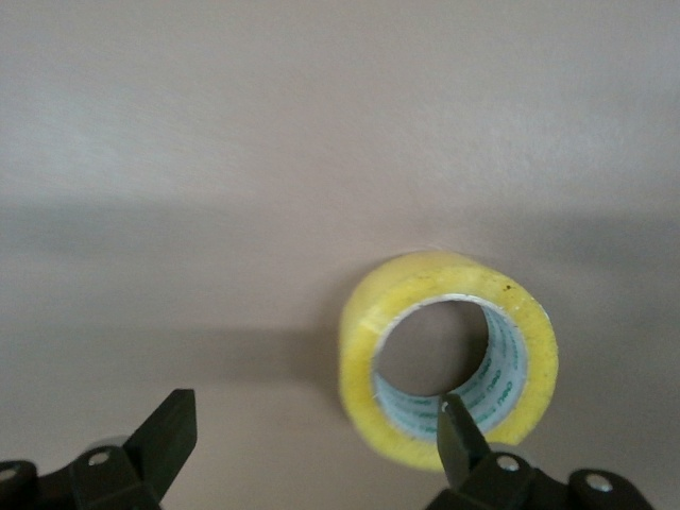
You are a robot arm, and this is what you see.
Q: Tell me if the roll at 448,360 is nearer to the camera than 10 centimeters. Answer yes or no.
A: no
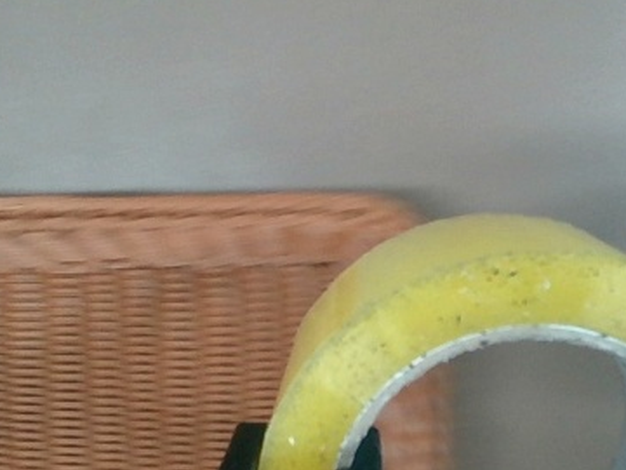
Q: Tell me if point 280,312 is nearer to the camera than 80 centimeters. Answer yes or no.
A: yes
